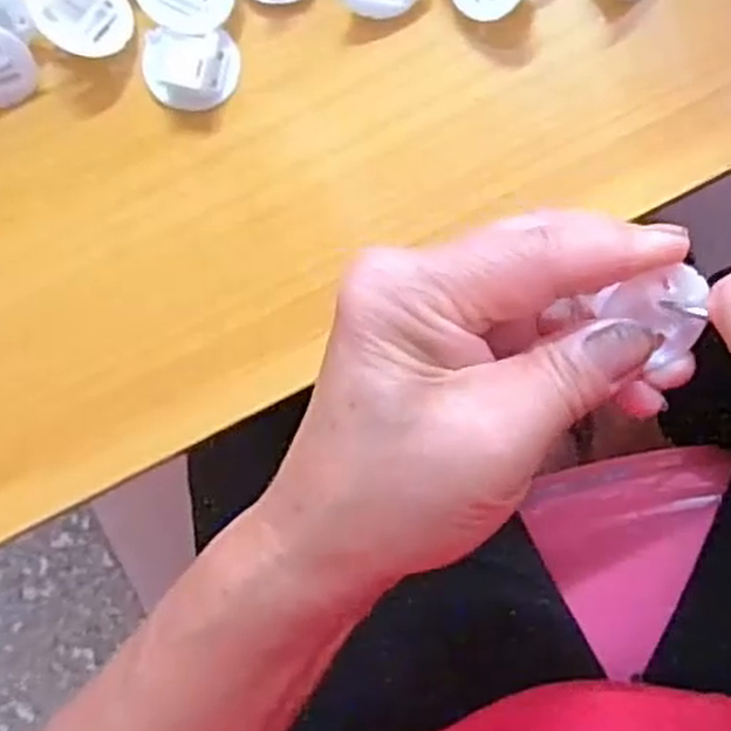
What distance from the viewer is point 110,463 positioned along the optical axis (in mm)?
328

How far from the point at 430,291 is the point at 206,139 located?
0.158 m

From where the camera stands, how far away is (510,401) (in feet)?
0.661

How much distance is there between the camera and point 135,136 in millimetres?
333

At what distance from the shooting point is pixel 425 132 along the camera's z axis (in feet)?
1.025

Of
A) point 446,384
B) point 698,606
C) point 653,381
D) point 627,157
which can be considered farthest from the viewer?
point 698,606

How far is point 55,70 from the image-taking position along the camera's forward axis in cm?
33.6

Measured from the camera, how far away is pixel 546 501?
0.465 metres

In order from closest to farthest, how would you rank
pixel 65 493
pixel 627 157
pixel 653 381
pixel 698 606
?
pixel 653 381, pixel 627 157, pixel 65 493, pixel 698 606

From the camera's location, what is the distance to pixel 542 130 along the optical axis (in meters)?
0.306

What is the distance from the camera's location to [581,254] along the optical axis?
0.204m

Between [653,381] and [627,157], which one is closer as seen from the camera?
[653,381]

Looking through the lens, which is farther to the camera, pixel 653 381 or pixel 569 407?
pixel 653 381

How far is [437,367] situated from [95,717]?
0.418 feet

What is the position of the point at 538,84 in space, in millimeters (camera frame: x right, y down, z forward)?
(63, -102, 306)

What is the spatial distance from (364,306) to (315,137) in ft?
0.442

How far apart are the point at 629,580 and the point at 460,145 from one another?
0.861 ft

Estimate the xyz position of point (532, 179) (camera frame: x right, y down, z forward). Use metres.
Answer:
(0.061, -0.067, 0.305)

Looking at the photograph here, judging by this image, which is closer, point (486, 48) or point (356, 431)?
point (356, 431)

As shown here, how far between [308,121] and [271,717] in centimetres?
19.7

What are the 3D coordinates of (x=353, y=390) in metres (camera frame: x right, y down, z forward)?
(-0.002, 0.006, 0.203)

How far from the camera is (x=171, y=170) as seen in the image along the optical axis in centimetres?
32.9

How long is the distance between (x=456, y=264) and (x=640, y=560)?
0.306 metres
